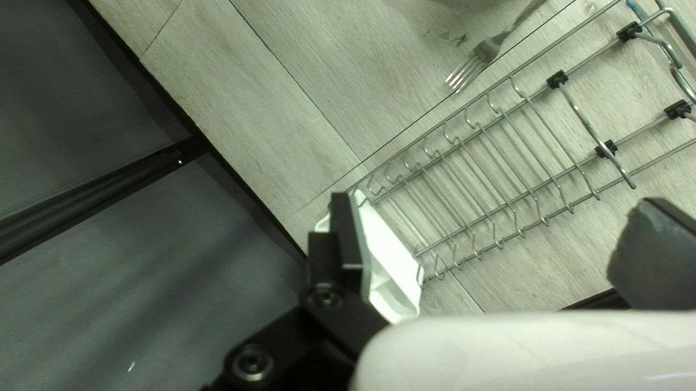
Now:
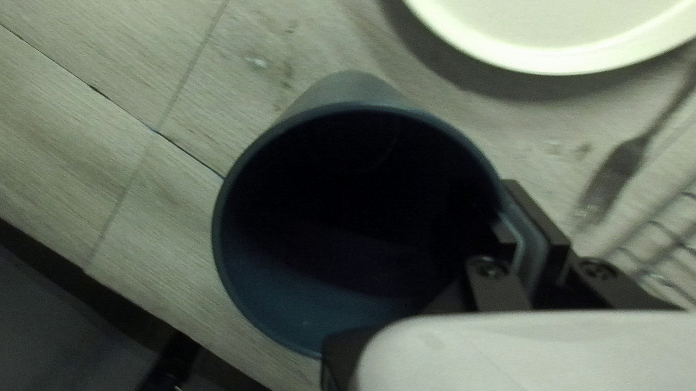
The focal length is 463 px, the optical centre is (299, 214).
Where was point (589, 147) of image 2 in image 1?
[465, 38]
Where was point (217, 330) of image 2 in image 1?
[213, 121]
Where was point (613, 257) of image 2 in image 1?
[468, 122]
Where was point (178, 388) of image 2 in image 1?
[180, 162]
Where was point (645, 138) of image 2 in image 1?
[500, 39]
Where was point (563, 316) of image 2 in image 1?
on the gripper
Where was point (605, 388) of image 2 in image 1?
on the gripper
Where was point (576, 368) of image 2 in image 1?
on the gripper
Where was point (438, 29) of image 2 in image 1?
out of view
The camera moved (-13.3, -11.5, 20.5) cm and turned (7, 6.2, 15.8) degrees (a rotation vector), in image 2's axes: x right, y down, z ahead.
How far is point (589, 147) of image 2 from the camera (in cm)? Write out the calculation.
Same point in image 1: (465, 38)
Lens distortion: small
Without the rotation = (465, 38) rotated by (-7, -6.2, -15.8) degrees = (363, 74)
Shift in x = 363 - 589 = -226 px
Pixels from centre = 363 - 299 = 64 px
Depth = (focal length × move right - pixels from centre × move ahead) / shift = (463 × (-13.3) - 64 × 20.5) / (-226) = (-6157.9 - 1312) / (-226) = -7469.9 / (-226) = 33.1 cm
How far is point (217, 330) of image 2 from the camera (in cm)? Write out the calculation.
Same point in image 1: (213, 121)
Lens distortion: small
Without the rotation = (213, 121) rotated by (-7, -6.2, -15.8) degrees = (147, 210)
Shift in y = 210 - 330 = -120 px
Pixels from centre = 210 - 214 = -4 px
Depth = (focal length × move down - pixels from centre × move ahead) / shift = (463 × (-11.5) - (-4) × 20.5) / (-120) = (-5324.5 - (-82)) / (-120) = -5242.5 / (-120) = 43.7 cm
